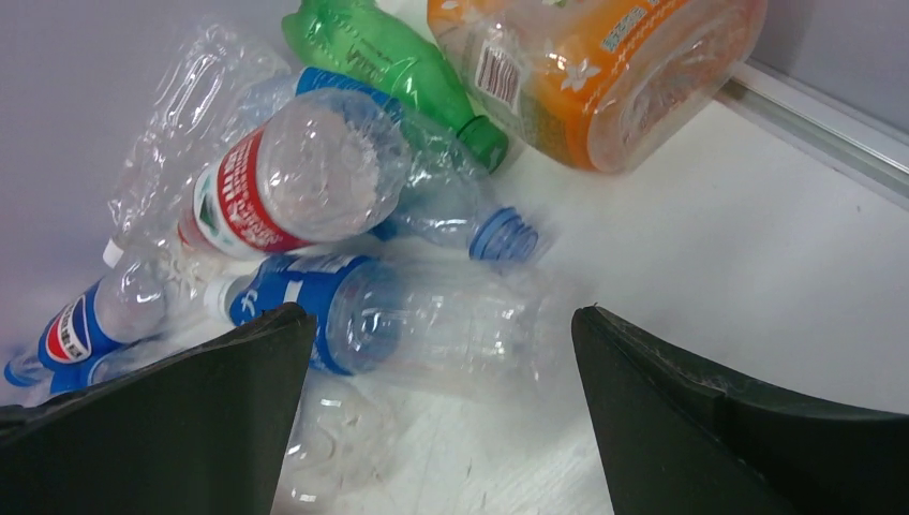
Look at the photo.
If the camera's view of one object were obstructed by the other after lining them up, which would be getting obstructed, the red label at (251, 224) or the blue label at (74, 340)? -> the blue label
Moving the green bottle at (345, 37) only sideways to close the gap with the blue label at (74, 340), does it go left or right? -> left
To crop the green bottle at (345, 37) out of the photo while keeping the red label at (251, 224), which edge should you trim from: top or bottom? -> top
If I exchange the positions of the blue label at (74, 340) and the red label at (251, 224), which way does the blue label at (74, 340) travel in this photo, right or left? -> right
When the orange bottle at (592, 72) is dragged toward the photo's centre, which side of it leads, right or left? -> left
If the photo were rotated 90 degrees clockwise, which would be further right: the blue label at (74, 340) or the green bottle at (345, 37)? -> the green bottle
